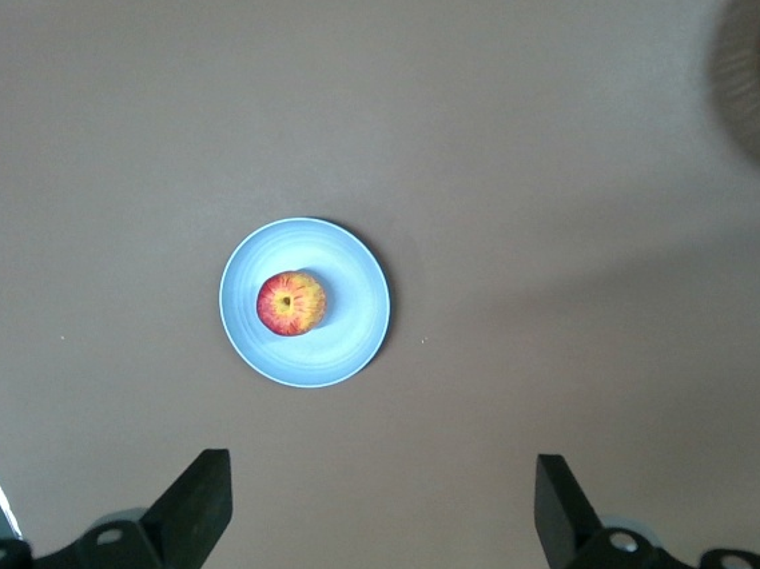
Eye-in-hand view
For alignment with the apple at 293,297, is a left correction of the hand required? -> Yes.
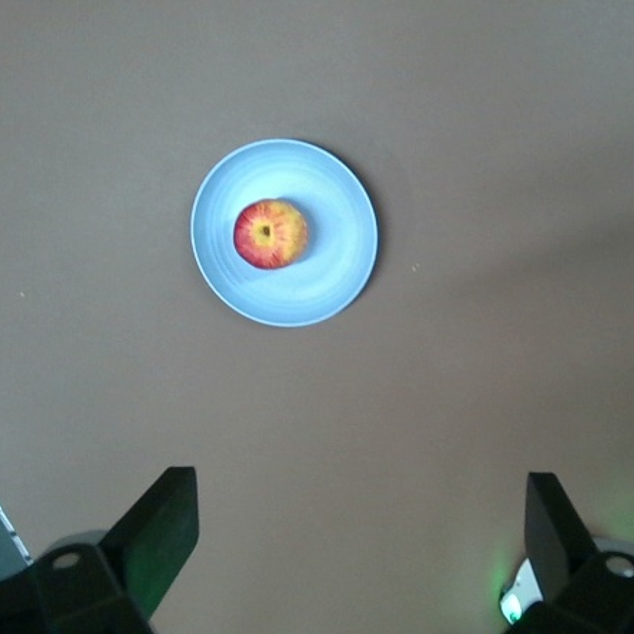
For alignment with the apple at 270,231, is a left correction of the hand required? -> Yes.
